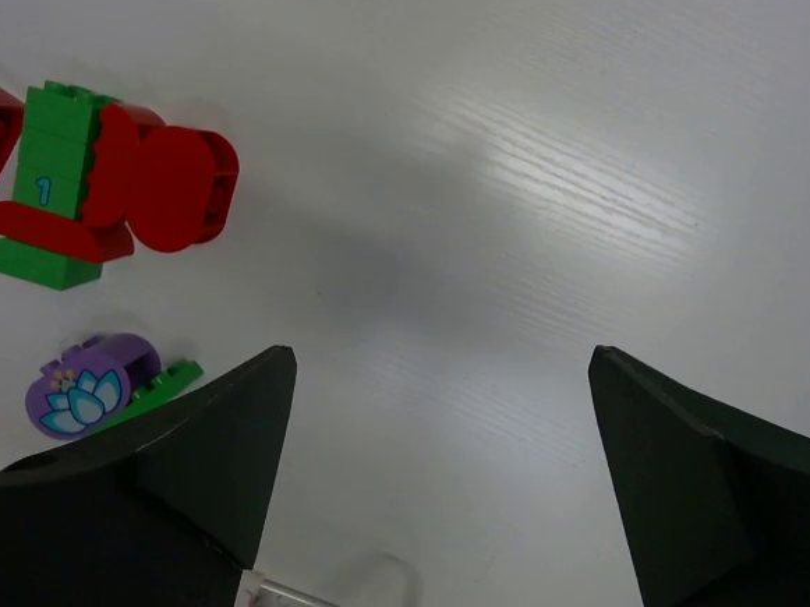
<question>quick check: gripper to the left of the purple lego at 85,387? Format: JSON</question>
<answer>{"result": false}</answer>
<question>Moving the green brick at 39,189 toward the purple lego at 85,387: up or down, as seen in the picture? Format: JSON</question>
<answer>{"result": "down"}</answer>
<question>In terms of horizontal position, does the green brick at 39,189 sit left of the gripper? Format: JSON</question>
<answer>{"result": true}</answer>
